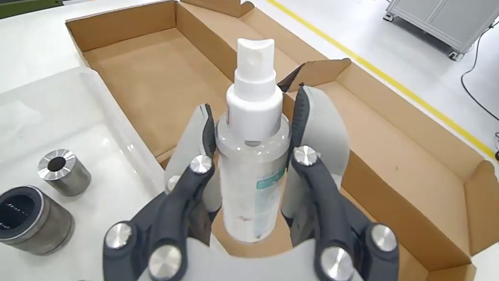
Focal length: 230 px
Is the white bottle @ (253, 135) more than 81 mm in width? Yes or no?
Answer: No
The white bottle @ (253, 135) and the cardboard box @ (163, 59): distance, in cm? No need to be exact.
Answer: 41
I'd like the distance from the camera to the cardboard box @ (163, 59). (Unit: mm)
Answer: 453
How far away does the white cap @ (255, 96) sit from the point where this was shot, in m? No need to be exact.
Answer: 0.10
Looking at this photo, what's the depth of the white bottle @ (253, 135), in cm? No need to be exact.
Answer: 11
